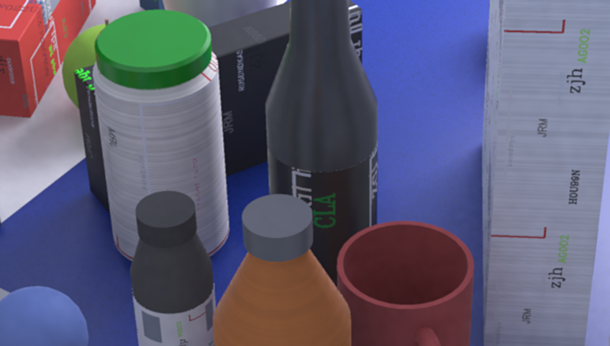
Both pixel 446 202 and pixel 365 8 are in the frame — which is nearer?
pixel 446 202

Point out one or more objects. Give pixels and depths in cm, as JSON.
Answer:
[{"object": "jar", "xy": [160, 120], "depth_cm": 84.6}]

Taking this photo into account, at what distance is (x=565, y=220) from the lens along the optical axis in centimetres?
79.4

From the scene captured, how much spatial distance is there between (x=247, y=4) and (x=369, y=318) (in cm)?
34.4

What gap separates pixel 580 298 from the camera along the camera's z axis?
0.825 meters

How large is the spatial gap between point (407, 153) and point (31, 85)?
0.264 metres

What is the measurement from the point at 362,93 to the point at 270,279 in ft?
0.571

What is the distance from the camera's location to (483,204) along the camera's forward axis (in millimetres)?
953

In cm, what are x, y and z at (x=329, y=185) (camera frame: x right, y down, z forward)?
(1.3, 0.7, 80.6)

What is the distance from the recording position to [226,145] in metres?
0.977

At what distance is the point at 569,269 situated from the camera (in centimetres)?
81.3

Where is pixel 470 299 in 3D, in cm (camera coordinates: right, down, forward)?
(8.4, 6.4, 76.8)

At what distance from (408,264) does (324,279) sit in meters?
0.154

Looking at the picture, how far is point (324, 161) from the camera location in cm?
79.7

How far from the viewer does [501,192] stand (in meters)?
0.787

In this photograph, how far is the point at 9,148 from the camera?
1024 mm

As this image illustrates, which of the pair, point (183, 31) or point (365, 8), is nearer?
point (183, 31)

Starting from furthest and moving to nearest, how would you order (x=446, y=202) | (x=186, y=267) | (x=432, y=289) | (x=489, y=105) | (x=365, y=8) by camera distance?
(x=365, y=8), (x=446, y=202), (x=489, y=105), (x=432, y=289), (x=186, y=267)
